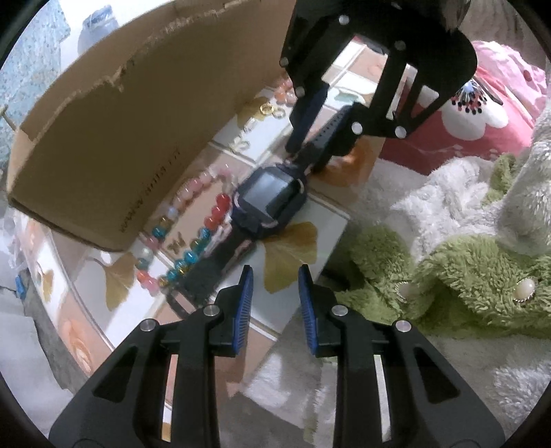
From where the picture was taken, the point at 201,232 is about 139 millimeters away.
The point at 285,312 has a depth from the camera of 119 millimeters.
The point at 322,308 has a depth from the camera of 77 millimeters.
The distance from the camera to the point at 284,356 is 112 millimeters.
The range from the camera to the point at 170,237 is 141 millimeters.
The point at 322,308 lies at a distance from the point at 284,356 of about 63 millimeters.
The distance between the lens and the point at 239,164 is 162 millimeters.
